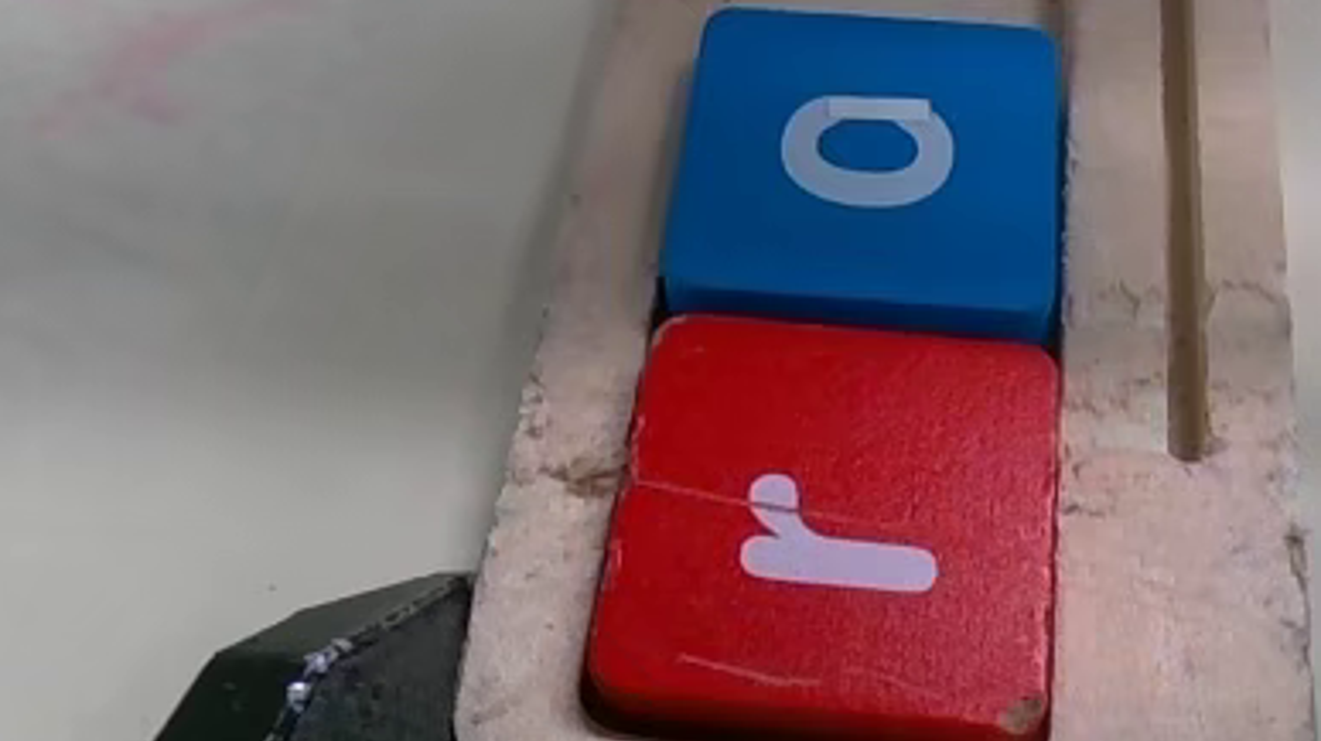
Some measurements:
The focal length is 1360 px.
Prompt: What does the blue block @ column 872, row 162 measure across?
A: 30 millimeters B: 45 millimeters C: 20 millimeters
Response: A

